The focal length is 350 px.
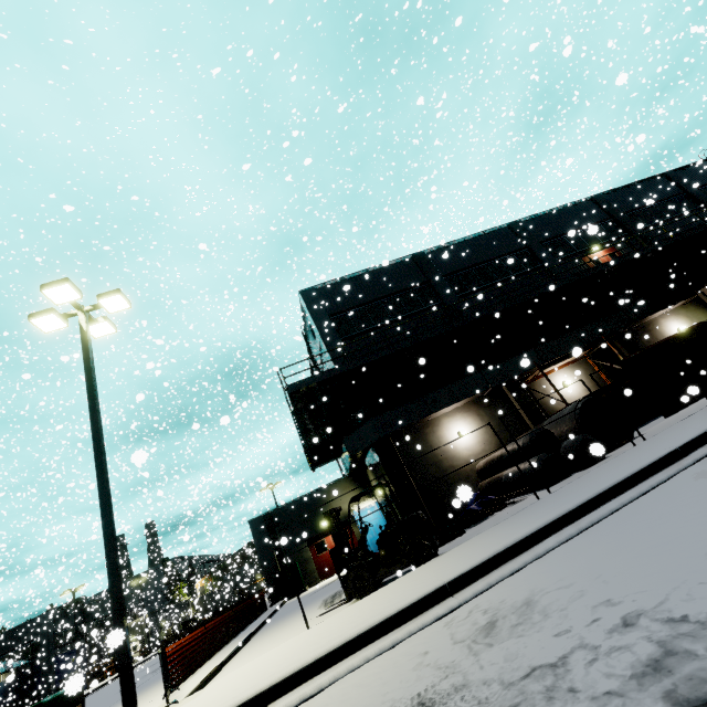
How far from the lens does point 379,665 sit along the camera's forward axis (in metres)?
4.27

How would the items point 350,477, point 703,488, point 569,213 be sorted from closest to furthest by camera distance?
point 703,488, point 350,477, point 569,213

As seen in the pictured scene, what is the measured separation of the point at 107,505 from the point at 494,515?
1079 centimetres

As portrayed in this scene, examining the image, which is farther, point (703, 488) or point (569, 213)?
point (569, 213)

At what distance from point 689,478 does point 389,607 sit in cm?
489

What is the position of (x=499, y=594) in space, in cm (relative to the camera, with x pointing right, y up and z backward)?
(188, -311, -455)

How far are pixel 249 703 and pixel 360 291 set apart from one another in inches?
779

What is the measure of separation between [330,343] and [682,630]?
1842 centimetres

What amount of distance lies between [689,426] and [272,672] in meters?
9.70

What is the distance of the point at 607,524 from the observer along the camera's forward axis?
203 inches

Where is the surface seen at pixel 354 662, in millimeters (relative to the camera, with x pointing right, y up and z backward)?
(7, -3965, -4539)

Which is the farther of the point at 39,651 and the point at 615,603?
the point at 39,651

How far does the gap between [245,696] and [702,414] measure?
11345 millimetres

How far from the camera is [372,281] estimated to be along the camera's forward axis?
74.8ft

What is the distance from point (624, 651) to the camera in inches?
92.0

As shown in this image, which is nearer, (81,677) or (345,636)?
(81,677)

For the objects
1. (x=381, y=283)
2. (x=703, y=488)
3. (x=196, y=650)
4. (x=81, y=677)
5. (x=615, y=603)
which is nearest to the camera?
(x=615, y=603)

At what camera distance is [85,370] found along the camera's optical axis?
947 centimetres

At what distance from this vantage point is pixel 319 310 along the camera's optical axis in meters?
21.3

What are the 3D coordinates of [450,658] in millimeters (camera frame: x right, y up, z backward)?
(957, -3024, -3500)

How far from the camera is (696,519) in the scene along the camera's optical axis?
3.76 metres

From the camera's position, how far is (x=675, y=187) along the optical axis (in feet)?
94.4

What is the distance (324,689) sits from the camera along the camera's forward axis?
4387mm
